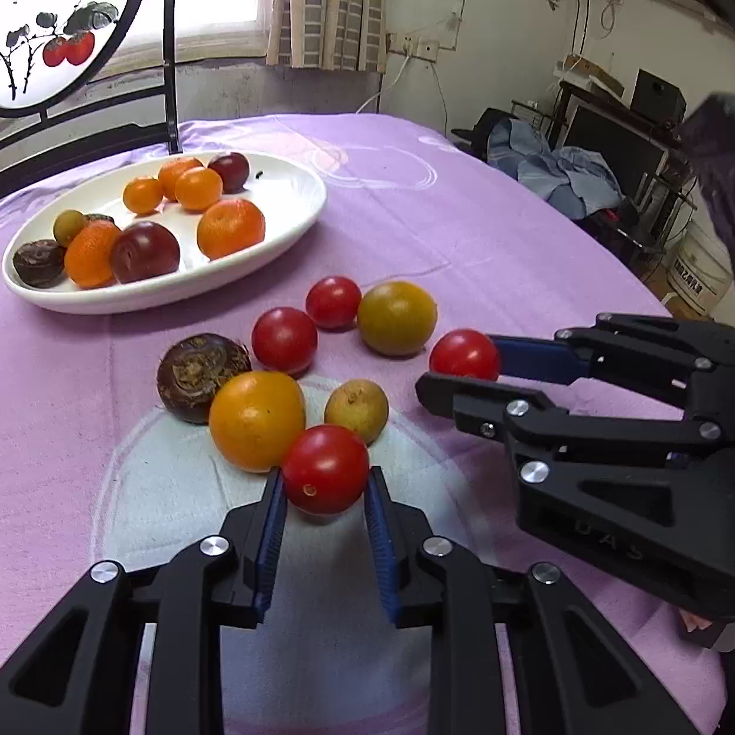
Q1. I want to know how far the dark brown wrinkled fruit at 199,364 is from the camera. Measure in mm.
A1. Around 146 millimetres.

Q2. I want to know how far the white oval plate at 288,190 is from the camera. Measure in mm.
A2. Around 277 millimetres.

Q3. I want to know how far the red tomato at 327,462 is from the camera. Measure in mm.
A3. Around 107 millimetres.

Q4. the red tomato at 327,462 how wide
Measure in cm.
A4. Around 2.7 centimetres across.

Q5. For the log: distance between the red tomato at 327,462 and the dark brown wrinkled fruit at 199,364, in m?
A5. Close to 0.074 metres.

